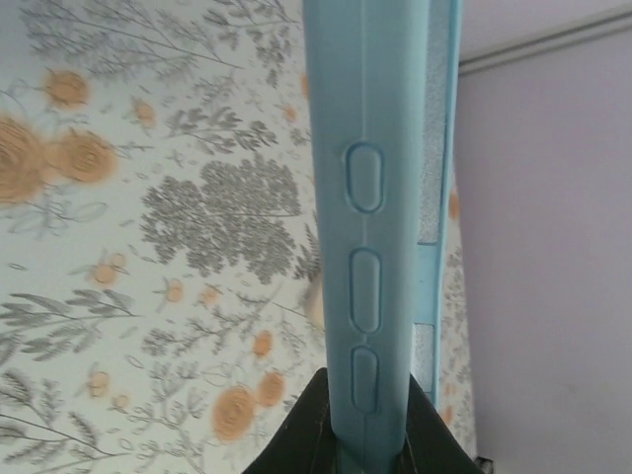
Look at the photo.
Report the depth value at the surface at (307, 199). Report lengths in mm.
The surface at (307, 199) sits about 409 mm away.
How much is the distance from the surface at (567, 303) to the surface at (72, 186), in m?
0.707 m
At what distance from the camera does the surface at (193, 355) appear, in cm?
About 30.4 cm from the camera.
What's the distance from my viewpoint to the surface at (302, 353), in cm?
Maybe 39.0 cm.
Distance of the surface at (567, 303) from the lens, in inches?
Estimated at 26.4 in.
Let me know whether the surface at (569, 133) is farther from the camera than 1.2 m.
No
